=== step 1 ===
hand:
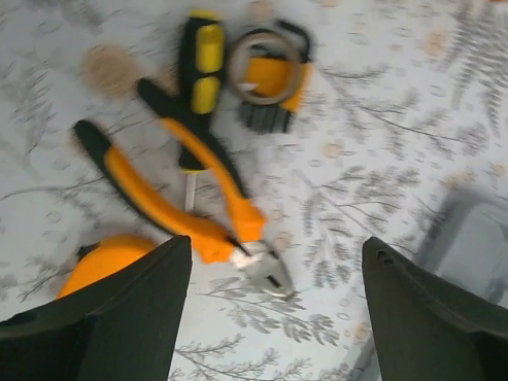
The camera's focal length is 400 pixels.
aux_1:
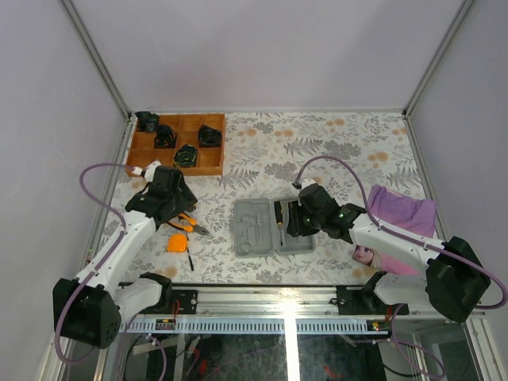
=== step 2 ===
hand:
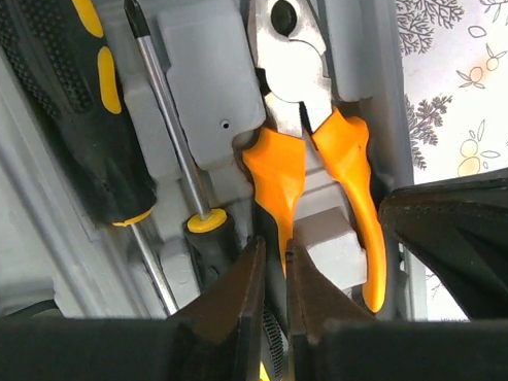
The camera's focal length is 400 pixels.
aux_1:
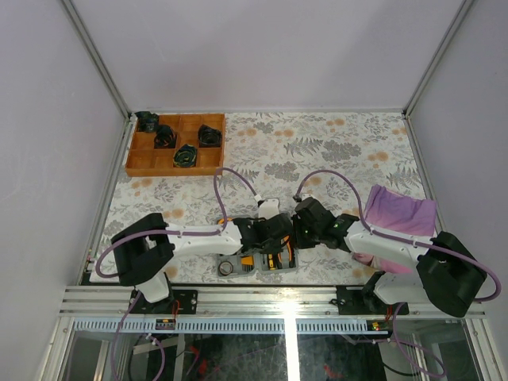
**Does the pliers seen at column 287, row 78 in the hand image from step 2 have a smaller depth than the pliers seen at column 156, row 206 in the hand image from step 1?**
yes

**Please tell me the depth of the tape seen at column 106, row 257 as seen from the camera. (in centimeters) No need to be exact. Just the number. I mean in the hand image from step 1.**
22

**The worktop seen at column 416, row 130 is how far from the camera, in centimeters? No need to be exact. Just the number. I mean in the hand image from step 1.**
26

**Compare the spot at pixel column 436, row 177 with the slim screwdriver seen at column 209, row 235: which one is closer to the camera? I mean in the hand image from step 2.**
slim screwdriver seen at column 209, row 235

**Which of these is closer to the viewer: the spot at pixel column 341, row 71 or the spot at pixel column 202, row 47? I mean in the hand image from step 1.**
spot at pixel column 202, row 47

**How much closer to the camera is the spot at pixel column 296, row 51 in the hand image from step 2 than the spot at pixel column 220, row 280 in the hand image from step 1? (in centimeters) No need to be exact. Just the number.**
13

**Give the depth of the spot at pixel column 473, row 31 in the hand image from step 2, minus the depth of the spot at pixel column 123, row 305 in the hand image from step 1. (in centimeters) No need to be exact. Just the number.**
7

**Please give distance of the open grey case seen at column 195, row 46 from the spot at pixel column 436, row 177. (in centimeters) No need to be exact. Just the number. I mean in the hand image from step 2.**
12

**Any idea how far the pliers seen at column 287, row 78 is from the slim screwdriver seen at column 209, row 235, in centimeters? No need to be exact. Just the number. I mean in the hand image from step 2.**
6

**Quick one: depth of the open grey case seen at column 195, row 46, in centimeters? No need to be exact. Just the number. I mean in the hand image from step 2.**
13

